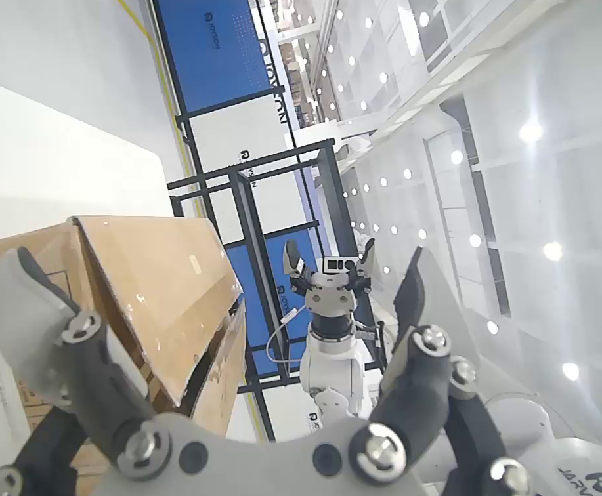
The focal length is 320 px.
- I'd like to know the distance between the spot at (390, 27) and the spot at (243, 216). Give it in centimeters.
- approx 547.2 centimeters
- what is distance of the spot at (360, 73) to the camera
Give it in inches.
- Approximately 247.3 inches.
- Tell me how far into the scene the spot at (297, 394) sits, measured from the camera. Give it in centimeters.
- Looks like 329.3 centimeters.
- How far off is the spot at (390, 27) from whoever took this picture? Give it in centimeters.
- It's about 499.7 centimeters away.
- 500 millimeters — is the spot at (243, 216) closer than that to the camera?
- No.
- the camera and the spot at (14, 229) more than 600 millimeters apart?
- No.
